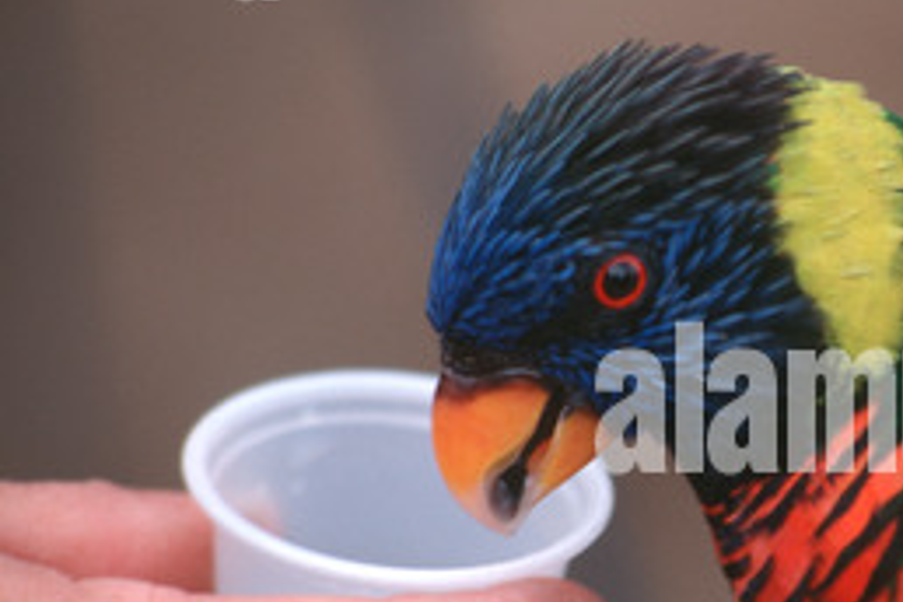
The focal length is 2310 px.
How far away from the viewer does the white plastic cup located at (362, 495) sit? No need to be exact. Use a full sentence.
The distance from the camera to the white plastic cup located at (362, 495) is 34 cm.
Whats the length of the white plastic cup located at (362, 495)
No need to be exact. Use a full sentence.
Taking its longest dimension, the white plastic cup located at (362, 495) measures about 6 cm.
